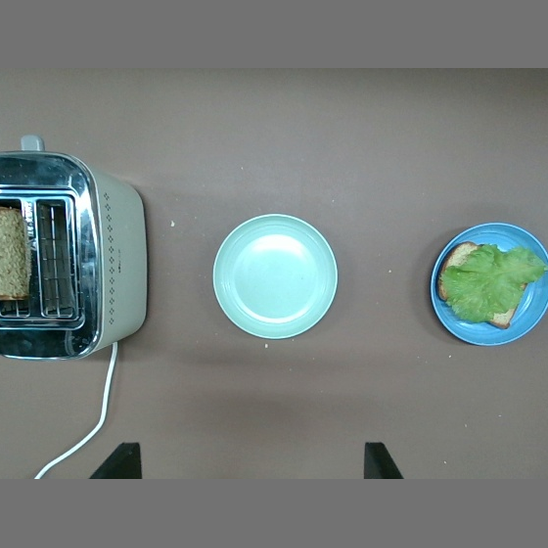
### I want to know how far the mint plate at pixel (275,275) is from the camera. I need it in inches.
Roughly 24.5 inches.

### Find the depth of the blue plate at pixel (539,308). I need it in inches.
23.9 inches.

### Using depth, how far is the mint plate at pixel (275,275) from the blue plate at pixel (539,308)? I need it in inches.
Around 17.0 inches, point to point.

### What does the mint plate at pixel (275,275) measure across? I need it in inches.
Maybe 7.8 inches.

